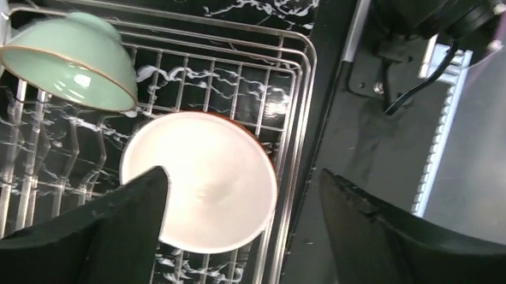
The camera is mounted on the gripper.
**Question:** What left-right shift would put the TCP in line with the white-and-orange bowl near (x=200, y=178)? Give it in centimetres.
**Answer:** 3.9 cm to the left.

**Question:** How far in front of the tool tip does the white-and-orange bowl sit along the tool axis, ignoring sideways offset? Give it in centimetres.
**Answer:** Approx. 7.0 cm.

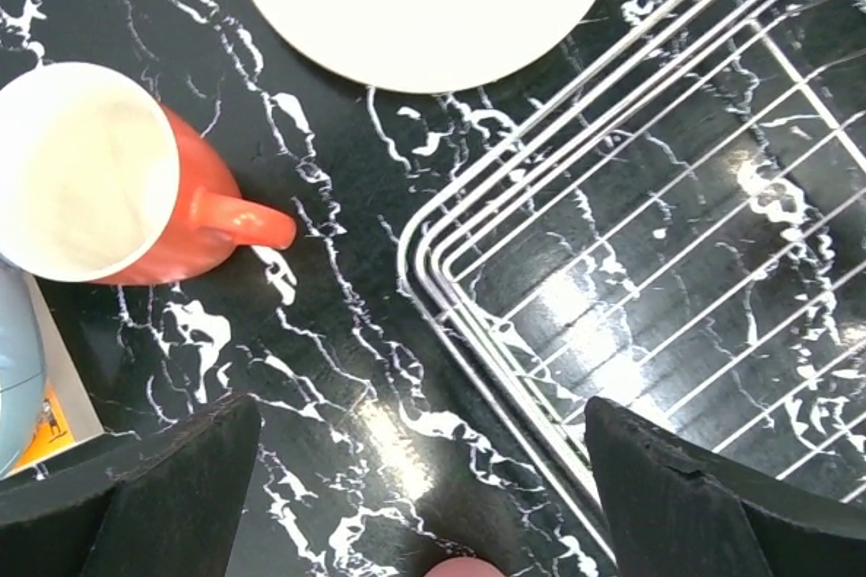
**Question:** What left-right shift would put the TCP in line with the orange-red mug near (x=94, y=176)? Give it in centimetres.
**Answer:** 15.9 cm to the left.

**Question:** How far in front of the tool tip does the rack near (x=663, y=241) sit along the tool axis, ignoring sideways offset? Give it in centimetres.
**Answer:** Approx. 15.3 cm.

